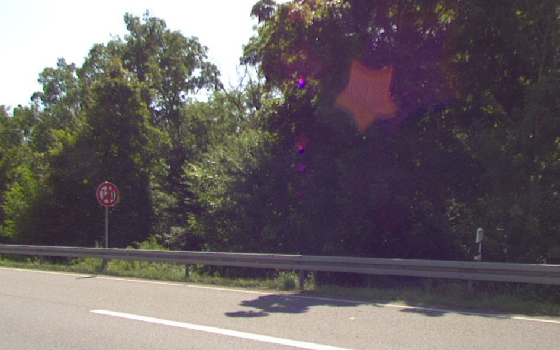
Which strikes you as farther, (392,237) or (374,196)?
(392,237)

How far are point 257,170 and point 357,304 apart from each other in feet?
26.9

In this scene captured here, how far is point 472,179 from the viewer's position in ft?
58.1

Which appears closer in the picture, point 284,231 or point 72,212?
point 284,231

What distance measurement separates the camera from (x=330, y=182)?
59.1 feet

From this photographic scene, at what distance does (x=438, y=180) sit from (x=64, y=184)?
1959cm

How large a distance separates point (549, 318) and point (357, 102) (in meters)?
9.79

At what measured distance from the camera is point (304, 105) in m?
17.8

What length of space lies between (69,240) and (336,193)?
55.2 feet

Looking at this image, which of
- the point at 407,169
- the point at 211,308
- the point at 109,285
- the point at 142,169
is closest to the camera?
the point at 211,308

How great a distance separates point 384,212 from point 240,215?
4813 mm

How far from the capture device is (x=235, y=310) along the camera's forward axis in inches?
396

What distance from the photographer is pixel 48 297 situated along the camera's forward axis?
12.5m

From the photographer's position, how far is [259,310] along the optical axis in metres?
10.1

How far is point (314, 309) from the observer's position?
10.0 m

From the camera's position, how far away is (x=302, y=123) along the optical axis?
18.4 m

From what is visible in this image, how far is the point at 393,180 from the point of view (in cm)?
1588

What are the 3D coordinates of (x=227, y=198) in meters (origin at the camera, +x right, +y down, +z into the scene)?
(-1.67, 0.75, 18.81)

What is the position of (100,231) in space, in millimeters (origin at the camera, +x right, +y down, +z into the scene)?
(-8801, 2726, 29140)

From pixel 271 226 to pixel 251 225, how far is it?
30.3 inches

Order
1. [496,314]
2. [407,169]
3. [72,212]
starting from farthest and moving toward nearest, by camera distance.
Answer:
[72,212] → [407,169] → [496,314]

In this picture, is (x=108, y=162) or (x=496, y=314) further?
(x=108, y=162)

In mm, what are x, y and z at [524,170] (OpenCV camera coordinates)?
(5665, -101, 13578)
